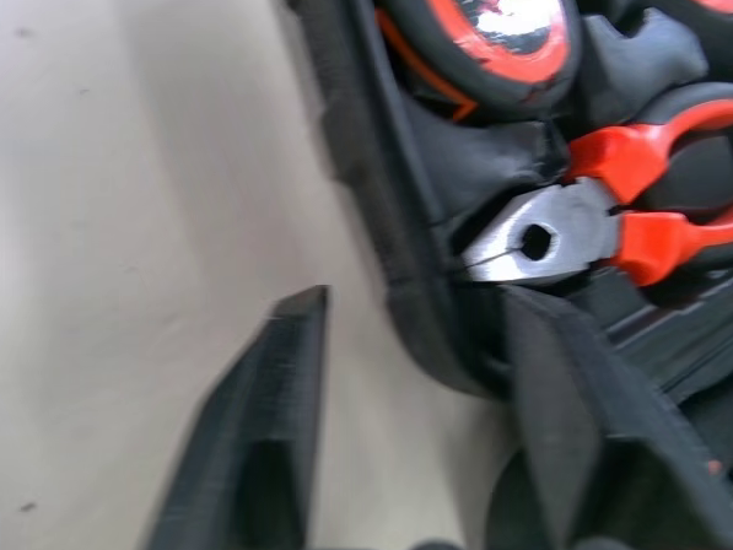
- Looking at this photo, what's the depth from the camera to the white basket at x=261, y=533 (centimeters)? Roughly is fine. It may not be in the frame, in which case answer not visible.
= not visible
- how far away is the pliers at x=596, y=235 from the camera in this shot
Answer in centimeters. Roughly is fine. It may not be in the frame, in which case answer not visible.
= 12
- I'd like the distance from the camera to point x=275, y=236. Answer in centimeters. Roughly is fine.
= 11
